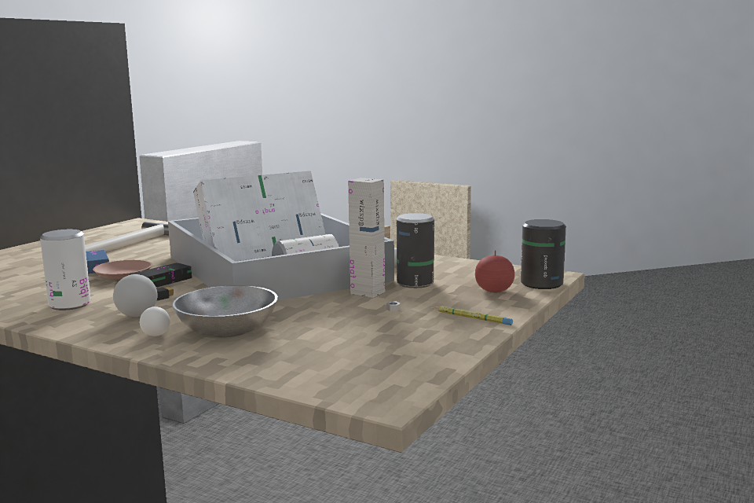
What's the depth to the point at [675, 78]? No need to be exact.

15 ft

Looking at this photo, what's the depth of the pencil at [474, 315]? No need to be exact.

4 ft

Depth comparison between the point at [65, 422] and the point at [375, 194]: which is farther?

the point at [65, 422]

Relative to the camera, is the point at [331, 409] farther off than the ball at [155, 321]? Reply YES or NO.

NO

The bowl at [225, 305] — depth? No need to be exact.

4 ft

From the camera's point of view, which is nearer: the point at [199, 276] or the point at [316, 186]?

the point at [199, 276]

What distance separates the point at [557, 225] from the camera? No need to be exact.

4 ft

